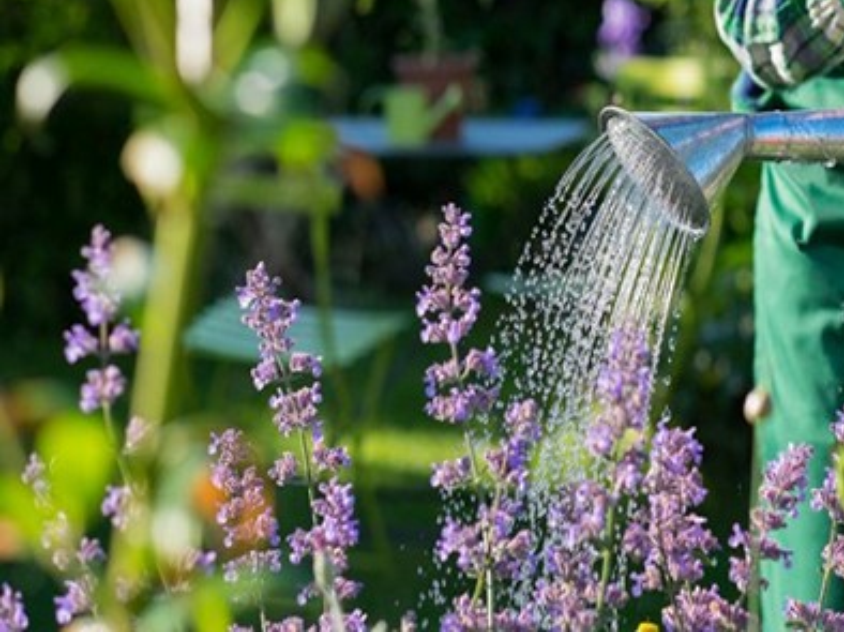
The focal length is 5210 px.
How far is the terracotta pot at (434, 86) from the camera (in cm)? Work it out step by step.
Opposite edges: (444, 53), (444, 143)
True size ≈ 16.5 cm
Apparent size = 143 - 53 = 90 px
Distance from the camera = focal length · true size / apparent size = 5210 · 16.5 / 90 = 955.2 cm
